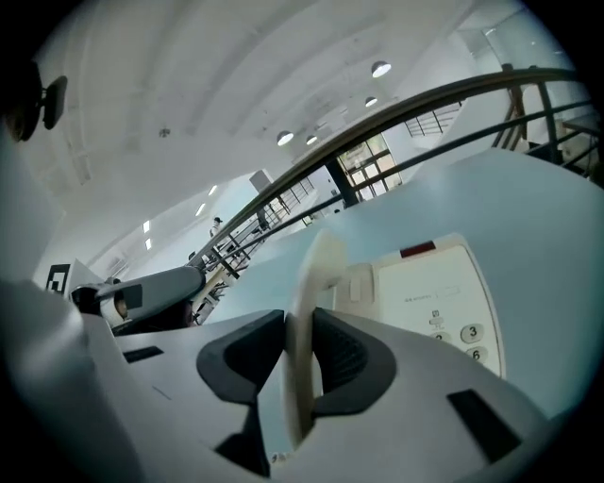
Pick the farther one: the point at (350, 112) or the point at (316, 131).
the point at (316, 131)

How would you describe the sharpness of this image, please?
Somewhat soft and blurry

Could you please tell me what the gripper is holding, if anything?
The gripper is holding a white telephone handset.

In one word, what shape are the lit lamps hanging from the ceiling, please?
Round

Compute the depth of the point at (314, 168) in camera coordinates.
approximately 63 cm

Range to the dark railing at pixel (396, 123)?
approximately 39 cm

